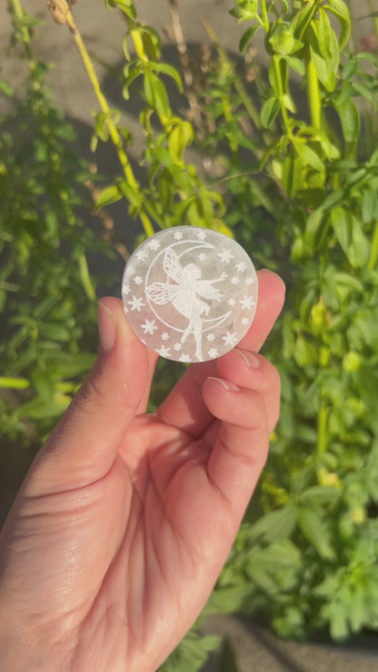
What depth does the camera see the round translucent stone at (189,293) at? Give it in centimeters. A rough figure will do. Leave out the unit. 26
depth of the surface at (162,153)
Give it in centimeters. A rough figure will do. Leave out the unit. 27
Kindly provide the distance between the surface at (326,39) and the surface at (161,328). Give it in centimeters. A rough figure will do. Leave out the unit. 9
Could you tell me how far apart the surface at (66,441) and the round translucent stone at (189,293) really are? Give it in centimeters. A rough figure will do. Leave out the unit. 6
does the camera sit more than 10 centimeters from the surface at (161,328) yes
